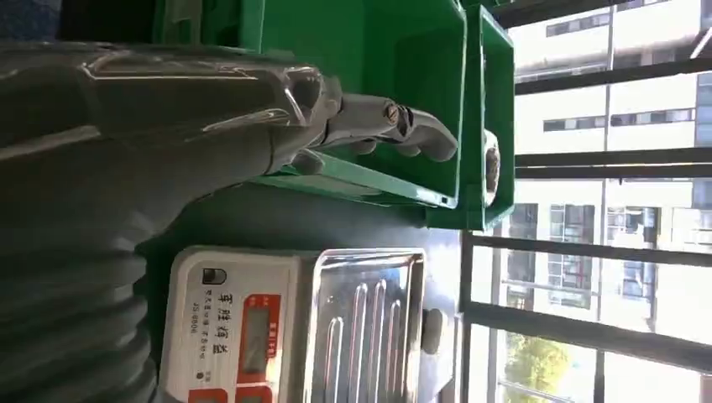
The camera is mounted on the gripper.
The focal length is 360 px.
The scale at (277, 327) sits 0.28 meters from the camera.
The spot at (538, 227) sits 2.72 meters from the camera.
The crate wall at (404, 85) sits 0.56 meters from the camera.
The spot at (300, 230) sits 0.42 meters from the camera.
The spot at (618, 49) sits 2.53 meters from the camera.
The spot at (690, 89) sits 2.30 meters from the camera.
